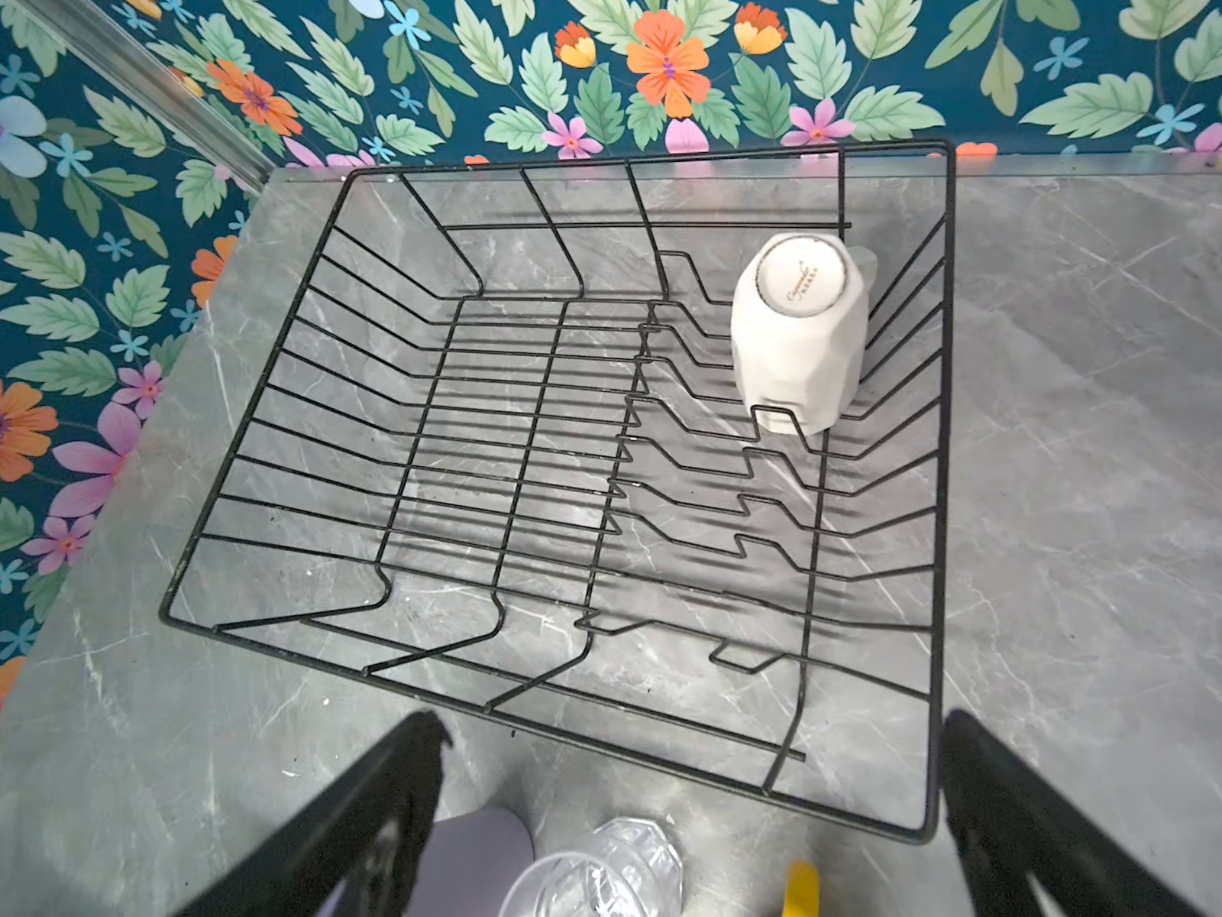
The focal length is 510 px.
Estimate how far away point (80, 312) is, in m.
0.563
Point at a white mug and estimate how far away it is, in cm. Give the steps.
Location: (800, 333)
Opposite edges: (730, 327), (865, 341)
Size in the image = √((865 − 730)² + (341 − 327)²) = 136 px
Physical size ≈ 7.1 cm
Distance = focal length × physical size / size in the image = 510 × 7.1 / 136 = 26.6 cm
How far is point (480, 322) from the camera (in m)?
0.488
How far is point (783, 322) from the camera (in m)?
0.257
